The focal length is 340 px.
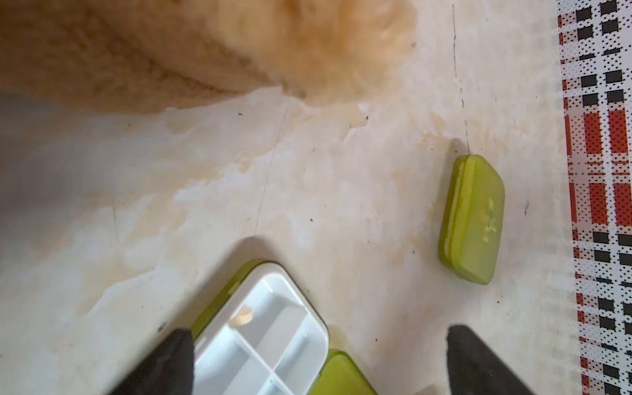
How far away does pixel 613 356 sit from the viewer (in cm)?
63.0

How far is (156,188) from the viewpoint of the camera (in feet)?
0.470

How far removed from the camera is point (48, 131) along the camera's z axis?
0.118 metres

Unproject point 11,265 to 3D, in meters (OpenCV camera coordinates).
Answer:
(-0.100, 0.020, 0.116)

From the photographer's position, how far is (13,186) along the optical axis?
11.4cm

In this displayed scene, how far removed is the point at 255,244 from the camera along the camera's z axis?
0.575ft

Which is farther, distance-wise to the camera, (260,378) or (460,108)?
(460,108)

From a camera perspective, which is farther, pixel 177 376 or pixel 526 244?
pixel 526 244

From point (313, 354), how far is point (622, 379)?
2.379 ft

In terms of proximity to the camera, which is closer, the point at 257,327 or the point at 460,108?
the point at 257,327

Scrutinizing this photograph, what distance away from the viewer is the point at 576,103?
597mm

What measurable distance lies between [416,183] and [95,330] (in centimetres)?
22.0

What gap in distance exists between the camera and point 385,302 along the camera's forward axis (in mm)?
248

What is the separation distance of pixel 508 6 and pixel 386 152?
0.307m

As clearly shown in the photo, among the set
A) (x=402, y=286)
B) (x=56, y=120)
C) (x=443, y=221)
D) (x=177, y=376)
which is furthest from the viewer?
(x=443, y=221)

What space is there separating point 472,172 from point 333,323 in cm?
17.4

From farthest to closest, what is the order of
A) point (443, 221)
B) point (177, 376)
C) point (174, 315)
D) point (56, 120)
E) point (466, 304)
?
point (466, 304)
point (443, 221)
point (174, 315)
point (56, 120)
point (177, 376)

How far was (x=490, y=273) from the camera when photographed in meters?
0.313

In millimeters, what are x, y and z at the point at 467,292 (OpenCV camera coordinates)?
(141, 81, 330)

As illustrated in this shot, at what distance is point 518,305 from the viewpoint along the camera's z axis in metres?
0.414

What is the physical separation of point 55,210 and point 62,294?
0.092 ft

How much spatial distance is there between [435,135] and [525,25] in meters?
0.290

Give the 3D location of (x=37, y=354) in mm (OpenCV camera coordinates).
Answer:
(-95, 49, 123)
